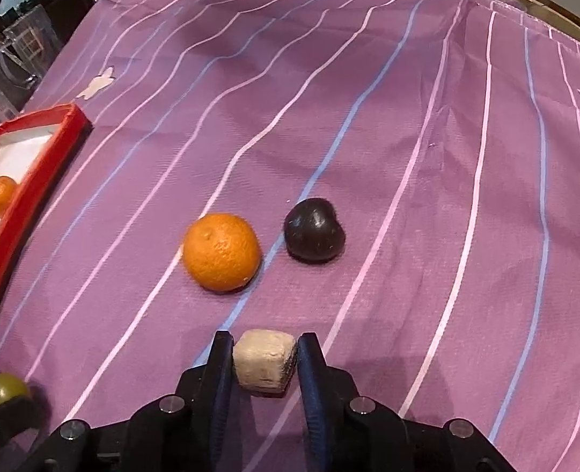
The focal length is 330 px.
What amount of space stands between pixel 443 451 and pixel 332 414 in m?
0.031

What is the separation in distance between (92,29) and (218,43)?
0.769 ft

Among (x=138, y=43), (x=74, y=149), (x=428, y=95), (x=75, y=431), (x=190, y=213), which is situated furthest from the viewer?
(x=138, y=43)

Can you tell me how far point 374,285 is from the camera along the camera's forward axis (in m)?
0.140

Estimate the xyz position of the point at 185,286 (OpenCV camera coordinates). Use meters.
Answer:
(-0.050, 0.024, 0.152)

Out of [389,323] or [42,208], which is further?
[42,208]

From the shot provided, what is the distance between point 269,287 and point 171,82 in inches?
8.13

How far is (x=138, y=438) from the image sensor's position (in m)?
0.059

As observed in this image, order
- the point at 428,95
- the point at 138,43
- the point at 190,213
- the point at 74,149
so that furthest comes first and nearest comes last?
the point at 138,43, the point at 74,149, the point at 428,95, the point at 190,213

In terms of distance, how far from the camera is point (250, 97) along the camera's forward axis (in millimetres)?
216

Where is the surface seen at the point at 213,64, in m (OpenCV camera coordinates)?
(-0.062, -0.146, 0.248)

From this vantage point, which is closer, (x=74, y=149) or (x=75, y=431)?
(x=75, y=431)

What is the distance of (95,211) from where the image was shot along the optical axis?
0.187 m

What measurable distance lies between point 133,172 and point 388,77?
18.9 cm

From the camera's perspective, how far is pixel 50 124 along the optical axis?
246 mm

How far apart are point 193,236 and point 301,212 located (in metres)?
0.047

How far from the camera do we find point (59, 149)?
0.671ft

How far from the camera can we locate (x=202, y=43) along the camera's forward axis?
26.9cm

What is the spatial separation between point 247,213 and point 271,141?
52mm

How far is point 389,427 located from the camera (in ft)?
0.222

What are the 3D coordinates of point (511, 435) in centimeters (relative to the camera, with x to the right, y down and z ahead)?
(9.5, 8.0, 9.6)

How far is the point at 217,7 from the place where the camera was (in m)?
0.301

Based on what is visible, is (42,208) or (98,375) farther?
(42,208)
